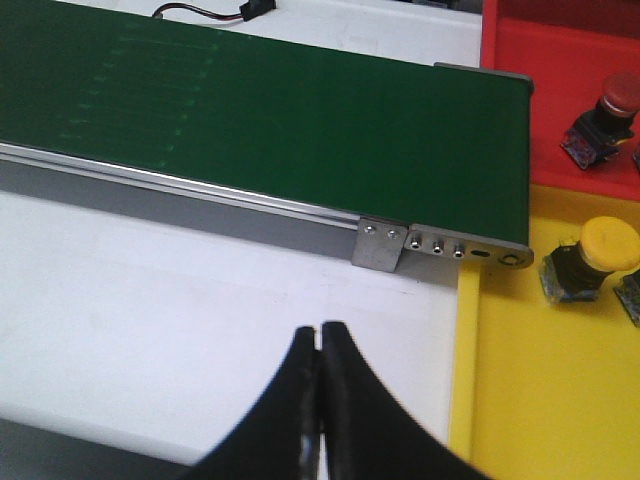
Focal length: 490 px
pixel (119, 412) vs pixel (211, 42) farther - Pixel (211, 42).
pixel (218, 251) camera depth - 386 millimetres.
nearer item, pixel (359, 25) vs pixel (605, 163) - Pixel (605, 163).
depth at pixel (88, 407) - 326 millimetres.
